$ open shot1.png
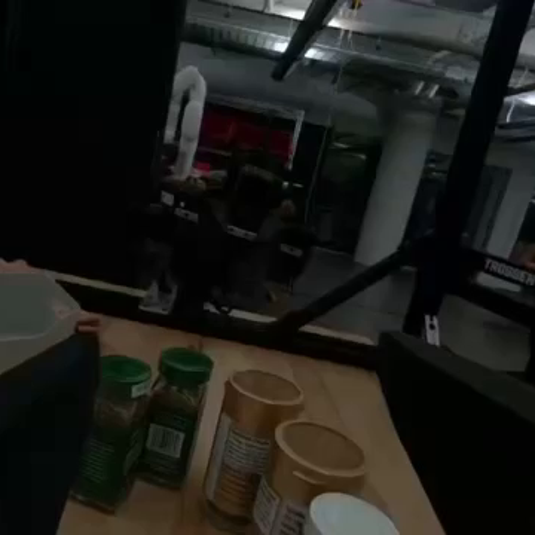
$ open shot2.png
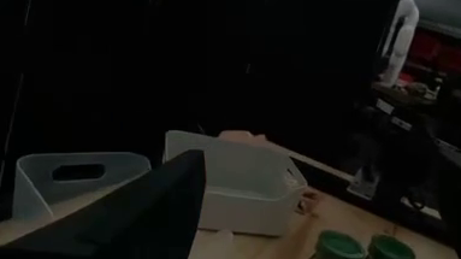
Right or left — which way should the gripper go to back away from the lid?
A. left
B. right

A. left

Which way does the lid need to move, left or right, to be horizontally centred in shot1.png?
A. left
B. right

B. right

